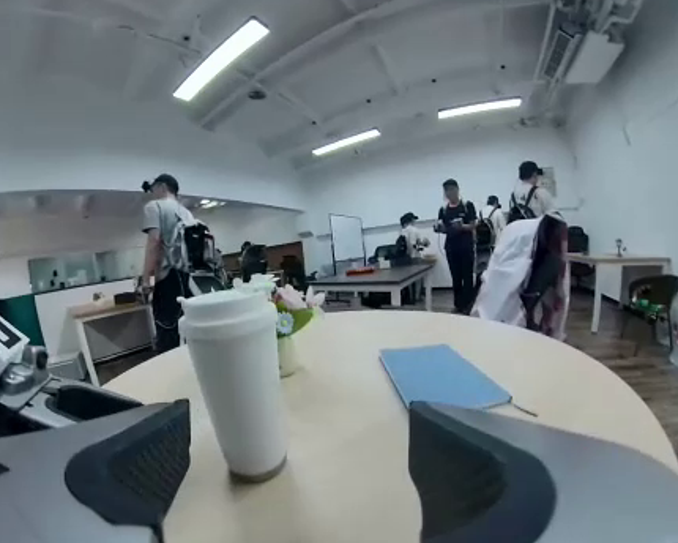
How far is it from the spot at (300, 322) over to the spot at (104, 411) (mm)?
about 322 millimeters
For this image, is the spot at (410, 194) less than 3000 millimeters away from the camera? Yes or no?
no
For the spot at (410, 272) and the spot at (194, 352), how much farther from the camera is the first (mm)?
about 1961 millimeters
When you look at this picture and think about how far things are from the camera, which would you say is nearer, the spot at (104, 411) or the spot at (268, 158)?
the spot at (104, 411)
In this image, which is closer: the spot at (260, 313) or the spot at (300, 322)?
the spot at (260, 313)
